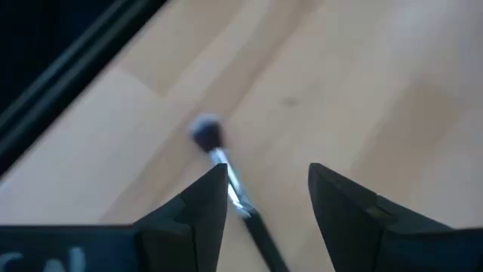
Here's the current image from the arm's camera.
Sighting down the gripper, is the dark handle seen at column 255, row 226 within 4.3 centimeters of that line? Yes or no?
No
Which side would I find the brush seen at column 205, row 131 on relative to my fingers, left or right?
Left
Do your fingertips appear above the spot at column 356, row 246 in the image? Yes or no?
Yes
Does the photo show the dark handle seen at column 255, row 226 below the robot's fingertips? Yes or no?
Yes
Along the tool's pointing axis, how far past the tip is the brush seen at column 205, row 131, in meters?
~0.078 meters
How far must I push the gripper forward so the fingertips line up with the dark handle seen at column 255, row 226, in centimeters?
~4.3 centimeters
